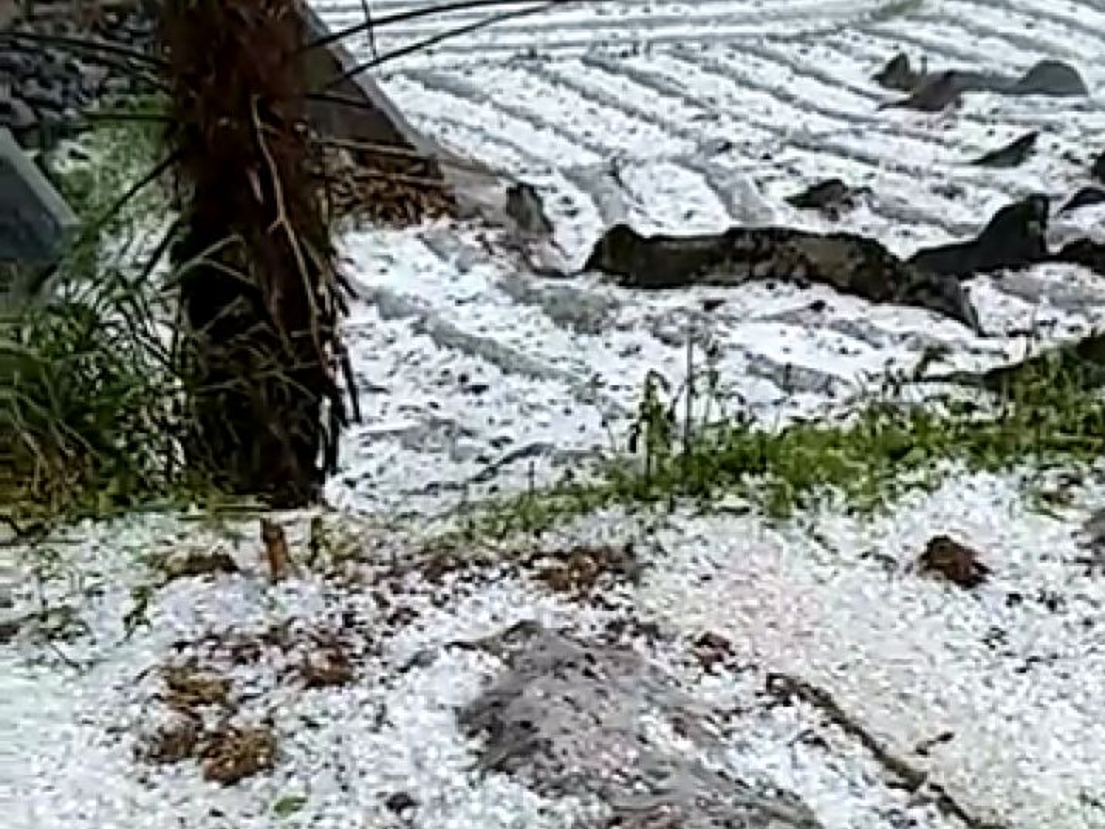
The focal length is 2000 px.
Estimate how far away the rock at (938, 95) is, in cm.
798.8
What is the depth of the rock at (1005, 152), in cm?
695.3
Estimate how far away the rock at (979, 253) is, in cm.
538.3
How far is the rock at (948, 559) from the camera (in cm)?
247.5
